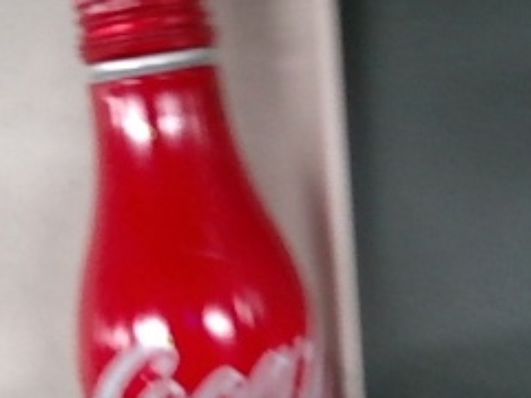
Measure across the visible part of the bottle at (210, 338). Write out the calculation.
Actual size ≈ 4.9 cm
Edges: (81, 358), (311, 323)
Size in the image = √((311 - 81)² + (358 - 323)²) = 233 px
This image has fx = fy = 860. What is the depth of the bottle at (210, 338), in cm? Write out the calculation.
Depth = focal length × actual size / size in the image = 860 × 4.9 / 233 = 18.1 cm
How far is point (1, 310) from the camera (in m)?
0.217
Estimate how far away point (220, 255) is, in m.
0.175
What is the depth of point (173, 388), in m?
0.173
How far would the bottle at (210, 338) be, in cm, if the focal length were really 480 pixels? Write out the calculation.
Depth = focal length × actual size / size in the image = 480 × 4.9 / 233 = 10.1 cm
